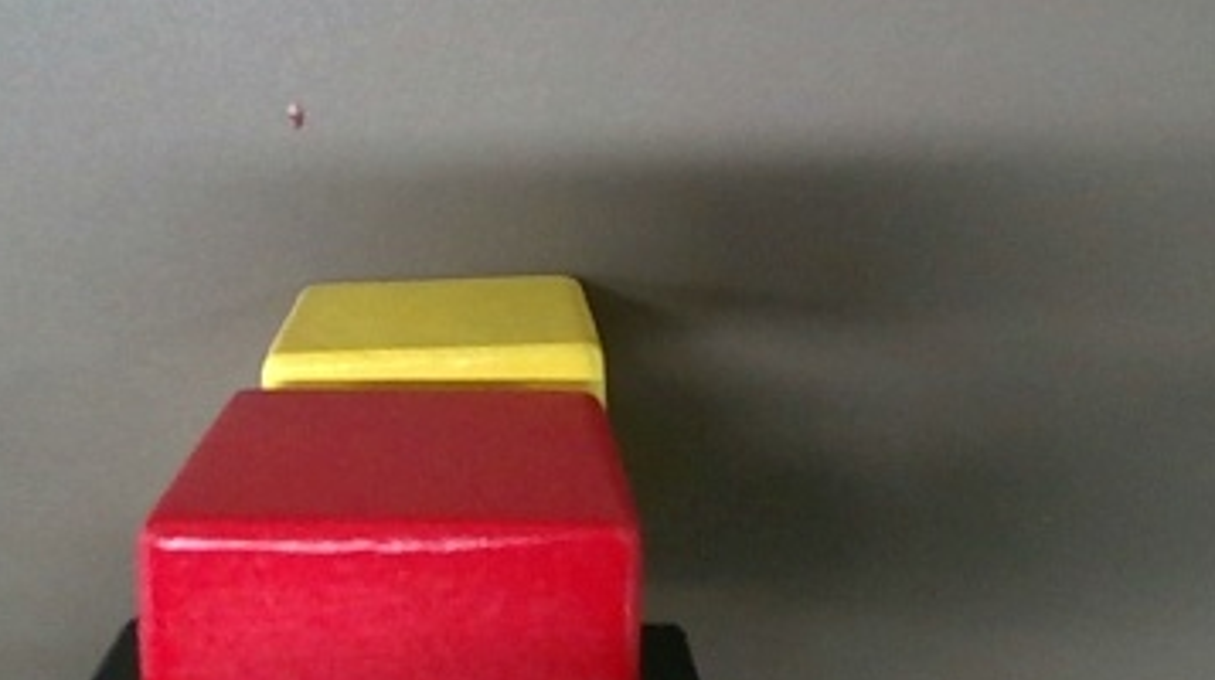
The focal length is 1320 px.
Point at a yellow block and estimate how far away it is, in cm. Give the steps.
Location: (467, 331)
Edge pixels: (282, 326), (598, 338)
Size in the image = √((598 - 282)² + (338 - 326)²) = 316 px
True size ≈ 5.0 cm
Distance = focal length × true size / size in the image = 1320 × 5.0 / 316 = 20.9 cm
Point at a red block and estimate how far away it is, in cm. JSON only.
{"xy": [386, 572], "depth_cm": 13.6}
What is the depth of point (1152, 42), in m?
0.23
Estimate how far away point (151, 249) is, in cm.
23.4
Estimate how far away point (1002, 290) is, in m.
0.24
